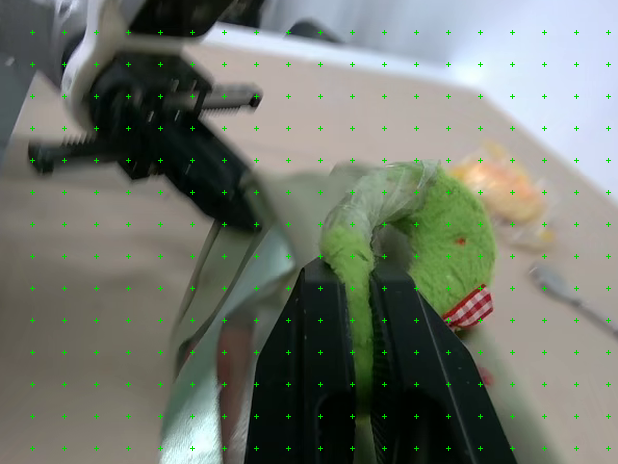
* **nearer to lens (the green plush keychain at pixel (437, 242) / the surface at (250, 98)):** The green plush keychain at pixel (437, 242).
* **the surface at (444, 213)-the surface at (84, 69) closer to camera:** The surface at (444, 213).
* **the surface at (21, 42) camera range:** 0.219 meters.
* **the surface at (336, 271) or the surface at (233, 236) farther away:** The surface at (233, 236).
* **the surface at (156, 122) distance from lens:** 0.193 meters.
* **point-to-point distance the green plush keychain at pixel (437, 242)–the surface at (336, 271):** 0.046 meters.
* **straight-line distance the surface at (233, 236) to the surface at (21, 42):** 0.161 meters.
